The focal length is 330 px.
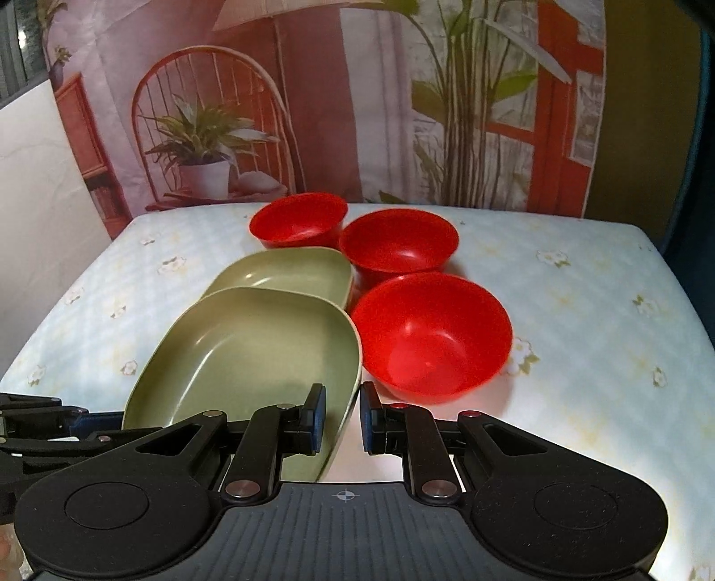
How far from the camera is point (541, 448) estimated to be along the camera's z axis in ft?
0.214

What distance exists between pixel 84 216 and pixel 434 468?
126.2 centimetres

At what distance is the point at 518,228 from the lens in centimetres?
39.8

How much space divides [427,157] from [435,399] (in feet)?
1.351

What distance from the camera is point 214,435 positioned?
3.00 inches

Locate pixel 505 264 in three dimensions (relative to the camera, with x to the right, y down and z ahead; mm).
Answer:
(182, -53, 344)

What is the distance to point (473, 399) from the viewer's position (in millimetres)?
234

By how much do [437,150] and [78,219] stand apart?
3.681 ft

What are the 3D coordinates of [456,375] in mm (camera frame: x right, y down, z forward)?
(87, 50, 246)

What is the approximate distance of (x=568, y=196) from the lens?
16.53 inches

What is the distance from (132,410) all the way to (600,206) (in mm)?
641

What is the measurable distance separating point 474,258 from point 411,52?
0.312 metres

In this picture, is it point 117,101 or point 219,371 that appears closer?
point 219,371

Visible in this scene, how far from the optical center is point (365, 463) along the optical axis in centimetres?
20.5

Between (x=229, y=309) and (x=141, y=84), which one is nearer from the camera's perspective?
(x=229, y=309)

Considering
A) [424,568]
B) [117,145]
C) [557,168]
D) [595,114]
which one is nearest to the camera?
[424,568]

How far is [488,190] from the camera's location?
47.4cm

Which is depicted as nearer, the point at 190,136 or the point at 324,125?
the point at 324,125

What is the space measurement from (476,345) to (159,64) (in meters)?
0.715

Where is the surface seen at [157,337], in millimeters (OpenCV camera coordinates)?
(-207, 29, 329)

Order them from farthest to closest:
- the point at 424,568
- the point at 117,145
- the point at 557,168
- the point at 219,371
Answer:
the point at 117,145 → the point at 557,168 → the point at 219,371 → the point at 424,568

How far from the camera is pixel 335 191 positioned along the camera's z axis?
58.3 centimetres

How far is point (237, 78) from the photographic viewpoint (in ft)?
1.476
